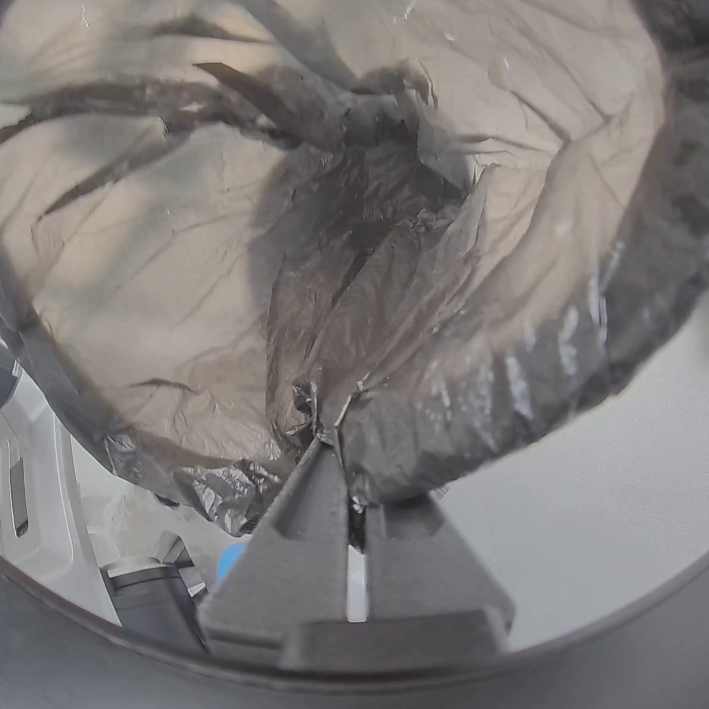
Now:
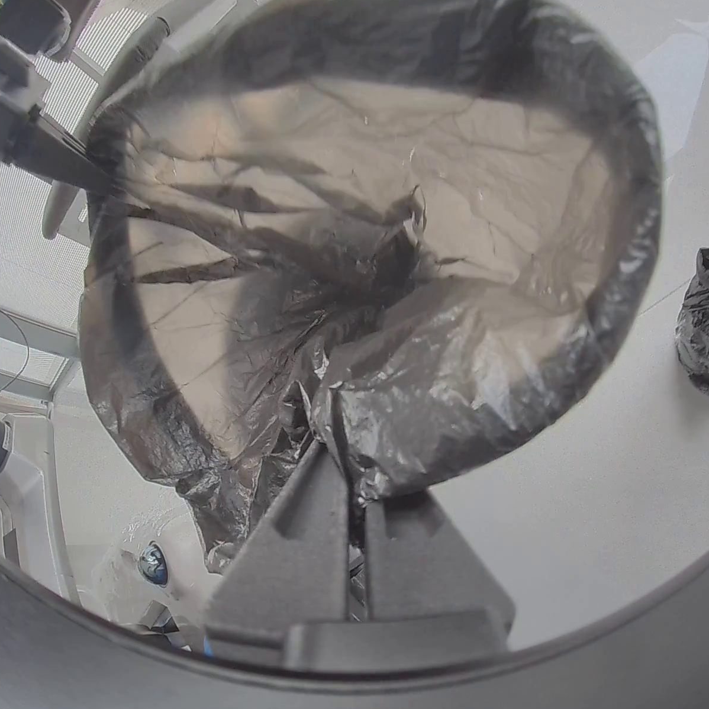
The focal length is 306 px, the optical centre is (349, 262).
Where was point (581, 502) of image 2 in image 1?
[601, 424]
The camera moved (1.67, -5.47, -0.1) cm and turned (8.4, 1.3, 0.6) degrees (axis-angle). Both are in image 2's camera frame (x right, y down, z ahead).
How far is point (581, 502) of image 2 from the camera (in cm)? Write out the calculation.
In image 1: (601, 424)
Lens distortion: too large to triangulate
Estimated depth ≈ 22.7 cm
